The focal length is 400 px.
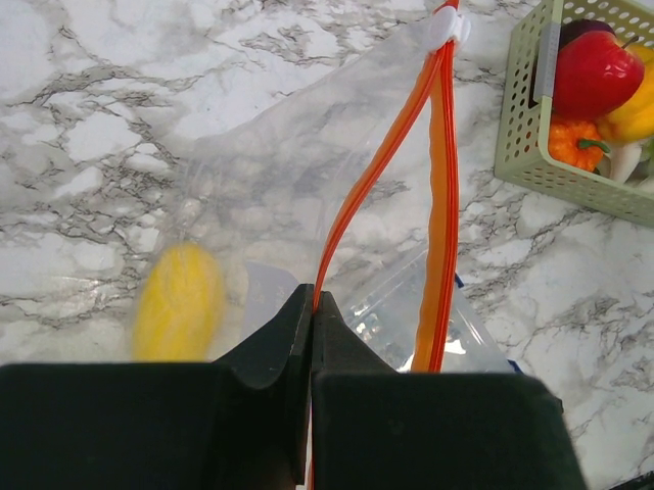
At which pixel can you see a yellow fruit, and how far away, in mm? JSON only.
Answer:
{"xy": [179, 301], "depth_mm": 299}

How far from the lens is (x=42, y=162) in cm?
32.8

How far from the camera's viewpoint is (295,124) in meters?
0.393

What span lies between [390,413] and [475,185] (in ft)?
1.481

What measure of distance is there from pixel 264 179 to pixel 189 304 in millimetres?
141

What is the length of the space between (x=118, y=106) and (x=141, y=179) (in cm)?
6.7

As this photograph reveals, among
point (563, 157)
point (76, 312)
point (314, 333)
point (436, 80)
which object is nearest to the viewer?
point (314, 333)

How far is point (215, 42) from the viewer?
0.378 m

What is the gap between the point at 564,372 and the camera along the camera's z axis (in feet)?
1.496

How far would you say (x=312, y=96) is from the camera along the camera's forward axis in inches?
15.76

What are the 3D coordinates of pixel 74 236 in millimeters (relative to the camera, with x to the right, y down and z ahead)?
(-213, -11, 330)

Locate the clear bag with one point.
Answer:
(307,153)

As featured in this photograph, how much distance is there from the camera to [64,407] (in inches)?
1.20

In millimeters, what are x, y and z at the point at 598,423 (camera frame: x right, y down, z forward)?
(314, 203, 463)

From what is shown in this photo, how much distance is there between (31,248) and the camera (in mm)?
321

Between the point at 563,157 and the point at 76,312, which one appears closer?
the point at 76,312

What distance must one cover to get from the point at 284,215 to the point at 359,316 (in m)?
0.120

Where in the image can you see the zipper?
(441,204)

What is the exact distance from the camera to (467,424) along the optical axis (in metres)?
0.029

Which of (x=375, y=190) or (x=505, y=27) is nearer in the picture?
(x=375, y=190)
